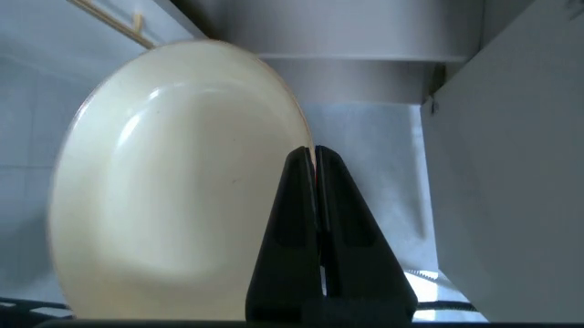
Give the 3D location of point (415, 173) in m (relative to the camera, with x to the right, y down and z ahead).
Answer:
(0.337, 0.029, 0.811)

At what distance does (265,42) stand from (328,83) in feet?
0.936

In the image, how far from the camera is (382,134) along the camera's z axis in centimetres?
83.4

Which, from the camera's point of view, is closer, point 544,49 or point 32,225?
point 544,49

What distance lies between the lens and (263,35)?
514mm

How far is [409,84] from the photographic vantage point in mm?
725

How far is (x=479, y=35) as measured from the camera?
440 millimetres

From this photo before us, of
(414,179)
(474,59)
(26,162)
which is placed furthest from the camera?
(414,179)

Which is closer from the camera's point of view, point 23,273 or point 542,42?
point 542,42

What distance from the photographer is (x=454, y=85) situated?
475 millimetres

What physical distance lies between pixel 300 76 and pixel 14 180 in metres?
0.659

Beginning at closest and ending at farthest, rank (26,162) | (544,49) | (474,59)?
1. (544,49)
2. (474,59)
3. (26,162)

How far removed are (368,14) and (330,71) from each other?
10.79 inches

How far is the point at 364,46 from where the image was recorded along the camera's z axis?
1.594 ft

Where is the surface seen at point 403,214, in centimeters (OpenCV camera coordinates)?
(30.6, 14.2, 81.6)

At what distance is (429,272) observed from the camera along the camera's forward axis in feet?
2.621

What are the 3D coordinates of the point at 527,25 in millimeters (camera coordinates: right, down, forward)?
(217, -127, 274)

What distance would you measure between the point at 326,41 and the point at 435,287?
69.3 cm

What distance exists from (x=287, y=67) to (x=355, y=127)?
25.1 centimetres

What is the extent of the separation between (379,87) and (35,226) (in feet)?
2.753

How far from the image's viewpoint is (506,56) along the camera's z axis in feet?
1.036

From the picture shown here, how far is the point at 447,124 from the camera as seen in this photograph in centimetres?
51.9
